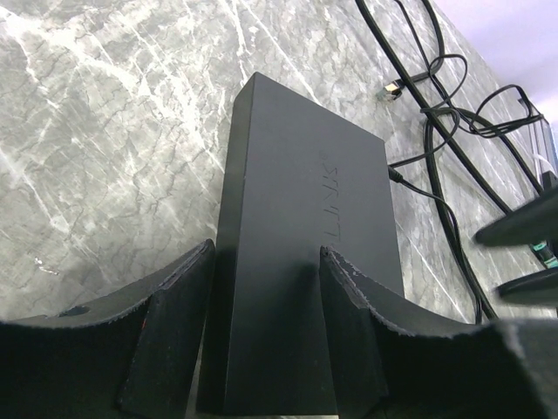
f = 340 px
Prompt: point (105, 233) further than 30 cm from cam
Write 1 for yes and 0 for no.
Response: 0

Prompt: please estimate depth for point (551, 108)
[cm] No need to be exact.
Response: Roughly 60 cm

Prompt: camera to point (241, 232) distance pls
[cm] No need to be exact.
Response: Roughly 14 cm

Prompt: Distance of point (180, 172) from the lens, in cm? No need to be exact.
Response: Roughly 16 cm

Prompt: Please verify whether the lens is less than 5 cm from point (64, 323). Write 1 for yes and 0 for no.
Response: 0

